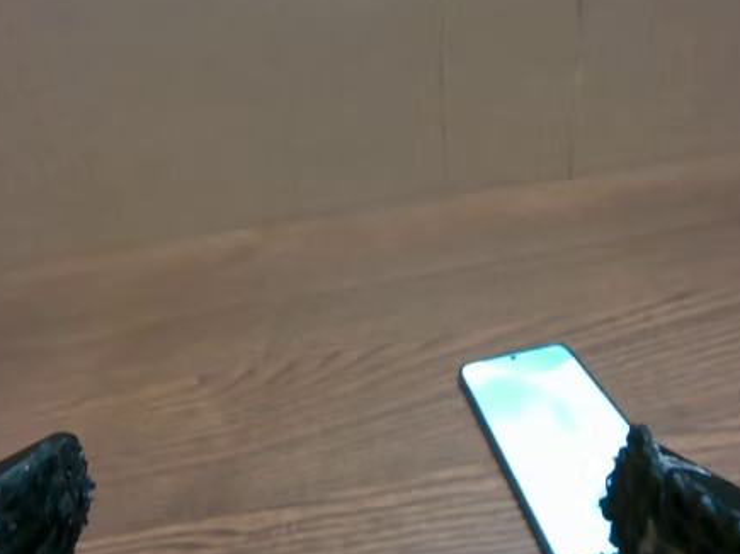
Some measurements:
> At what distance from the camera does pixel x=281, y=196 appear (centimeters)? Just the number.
59.7
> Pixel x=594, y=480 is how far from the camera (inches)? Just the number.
11.0
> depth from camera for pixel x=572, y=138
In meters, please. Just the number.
0.617
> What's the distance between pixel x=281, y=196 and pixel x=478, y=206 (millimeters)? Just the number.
212
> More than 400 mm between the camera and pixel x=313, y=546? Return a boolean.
false
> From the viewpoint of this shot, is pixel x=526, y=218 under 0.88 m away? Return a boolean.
true
